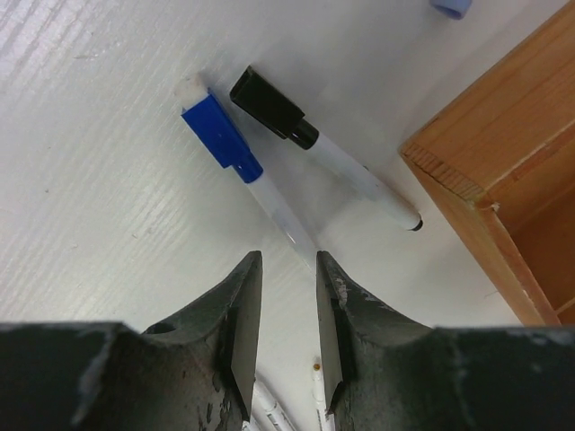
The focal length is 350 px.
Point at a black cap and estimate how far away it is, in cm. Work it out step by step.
Pixel: (252, 93)
Edges: (238, 81), (312, 144)
Size in pixels = √((312 - 238)² + (144 - 81)²) = 97 px
True size ≈ 3.3 cm
Distance = focal length · true size / size in pixels = 350 · 3.3 / 97 = 11.9 cm
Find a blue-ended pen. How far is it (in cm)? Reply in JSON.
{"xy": [204, 114], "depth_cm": 11.2}
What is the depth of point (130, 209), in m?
0.136
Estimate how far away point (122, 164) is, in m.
0.126
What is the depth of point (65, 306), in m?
0.151
